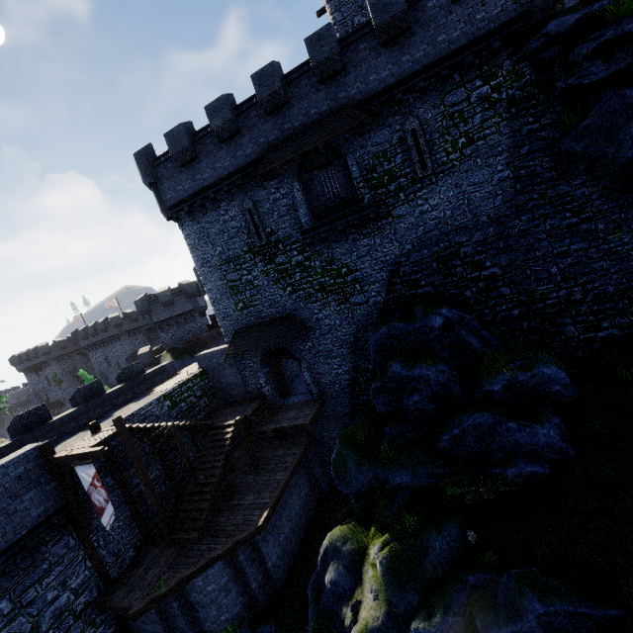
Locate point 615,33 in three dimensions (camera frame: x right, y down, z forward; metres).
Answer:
(10.03, -9.50, 10.61)

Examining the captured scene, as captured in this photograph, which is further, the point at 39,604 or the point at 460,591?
the point at 39,604

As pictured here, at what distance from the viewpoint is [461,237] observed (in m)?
14.8

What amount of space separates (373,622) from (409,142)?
19.0m

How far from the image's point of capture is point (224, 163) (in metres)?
17.5

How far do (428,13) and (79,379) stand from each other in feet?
242

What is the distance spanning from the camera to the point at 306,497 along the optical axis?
19156 millimetres

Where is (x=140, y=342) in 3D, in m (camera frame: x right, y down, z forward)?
(-29.45, 4.40, 53.09)

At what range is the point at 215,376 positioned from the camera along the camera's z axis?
21.9 meters

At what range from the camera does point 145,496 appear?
630 inches

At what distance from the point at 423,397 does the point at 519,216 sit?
908 centimetres

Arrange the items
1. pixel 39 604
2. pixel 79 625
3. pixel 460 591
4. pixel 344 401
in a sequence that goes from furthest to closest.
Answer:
pixel 344 401 > pixel 79 625 > pixel 39 604 > pixel 460 591

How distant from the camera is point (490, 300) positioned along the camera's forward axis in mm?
14656

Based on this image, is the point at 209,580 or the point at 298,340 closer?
the point at 209,580

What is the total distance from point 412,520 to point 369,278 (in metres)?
11.0

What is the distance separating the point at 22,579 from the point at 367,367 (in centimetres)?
1612

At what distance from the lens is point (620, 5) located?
10.6 m

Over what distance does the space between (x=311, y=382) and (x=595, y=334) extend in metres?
13.9

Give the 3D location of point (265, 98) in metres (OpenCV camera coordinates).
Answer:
(-2.50, -10.70, 15.53)

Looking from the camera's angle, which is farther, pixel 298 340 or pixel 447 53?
pixel 298 340

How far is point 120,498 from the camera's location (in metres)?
14.9

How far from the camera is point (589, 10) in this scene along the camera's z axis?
10.8 meters

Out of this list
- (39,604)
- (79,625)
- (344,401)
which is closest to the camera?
(39,604)
